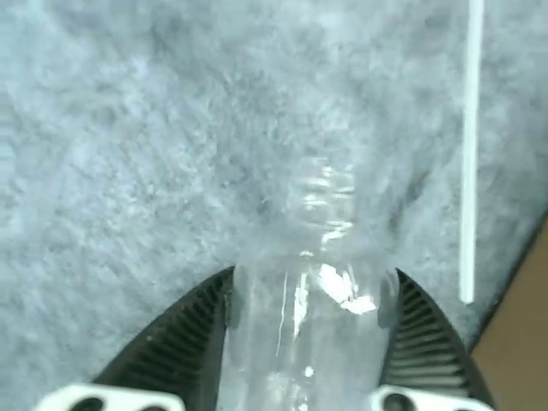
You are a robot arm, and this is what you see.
Operator: From the camera, how far is the dip tube at (470, 154)? Answer in a sentence.
Robot: It's roughly 120 mm from the lens.
Operator: Guess how far the spot at pixel (306, 38) is from the lens. Tell me briefly.
Robot: Close to 108 mm.
Operator: How far is the spot at pixel (341, 48) from where the picture was taken? Tell me briefly.
Robot: Looks like 109 mm.
Operator: Quick one: depth of the spot at pixel (145, 381)? Answer in a sentence.
Robot: The camera is 78 mm from the spot at pixel (145, 381).
Operator: What is the distance between the camera and the spot at pixel (280, 176)? Tell me briefly.
Robot: Looks like 118 mm.
